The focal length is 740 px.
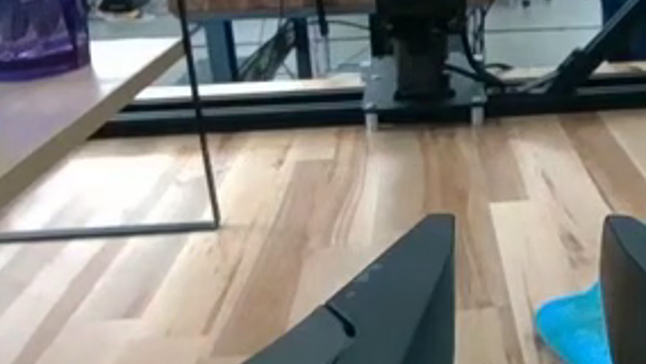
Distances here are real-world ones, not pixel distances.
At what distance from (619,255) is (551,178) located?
0.531m

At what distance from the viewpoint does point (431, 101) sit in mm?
751

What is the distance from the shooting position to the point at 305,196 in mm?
621

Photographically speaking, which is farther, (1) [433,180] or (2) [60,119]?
(1) [433,180]

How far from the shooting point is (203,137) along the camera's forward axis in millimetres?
657

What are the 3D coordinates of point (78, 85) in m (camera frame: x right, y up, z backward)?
(-0.130, 0.054, -0.431)

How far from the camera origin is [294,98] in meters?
0.837

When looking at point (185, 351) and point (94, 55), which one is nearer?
point (185, 351)

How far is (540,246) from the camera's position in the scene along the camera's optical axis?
0.494 metres

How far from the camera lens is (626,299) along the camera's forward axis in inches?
3.44

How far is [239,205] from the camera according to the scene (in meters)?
0.622

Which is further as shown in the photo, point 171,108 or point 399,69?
point 171,108

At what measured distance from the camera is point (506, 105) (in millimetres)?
756

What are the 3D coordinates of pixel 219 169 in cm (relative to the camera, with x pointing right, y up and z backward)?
(-9.0, 1.3, -70.6)

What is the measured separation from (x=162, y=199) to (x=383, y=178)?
182 millimetres

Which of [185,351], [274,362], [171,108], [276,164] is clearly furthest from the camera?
[171,108]

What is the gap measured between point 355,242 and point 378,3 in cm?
30.0

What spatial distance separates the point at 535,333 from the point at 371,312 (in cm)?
36.0

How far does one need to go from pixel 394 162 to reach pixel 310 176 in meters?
0.076

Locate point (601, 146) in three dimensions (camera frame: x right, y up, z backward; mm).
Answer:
(257, 31, -650)

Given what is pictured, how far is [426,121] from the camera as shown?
0.760m

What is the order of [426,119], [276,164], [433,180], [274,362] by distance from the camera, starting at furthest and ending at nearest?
[426,119] → [276,164] → [433,180] → [274,362]
